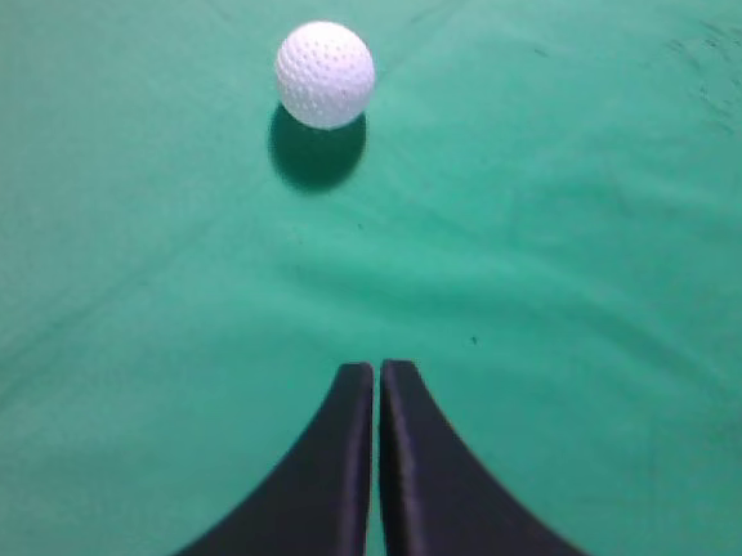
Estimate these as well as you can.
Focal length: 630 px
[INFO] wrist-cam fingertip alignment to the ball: left 19 millimeters, up 48 millimeters
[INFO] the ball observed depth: 233 millimeters
